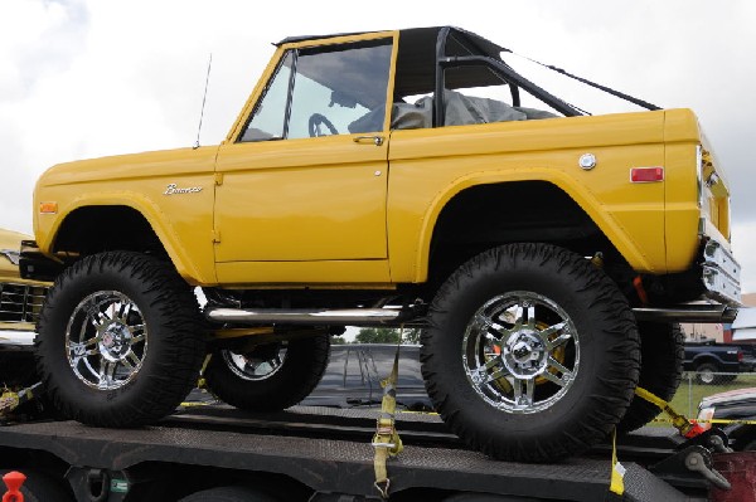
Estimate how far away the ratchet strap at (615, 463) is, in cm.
303.1
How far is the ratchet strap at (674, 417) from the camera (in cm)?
444.9
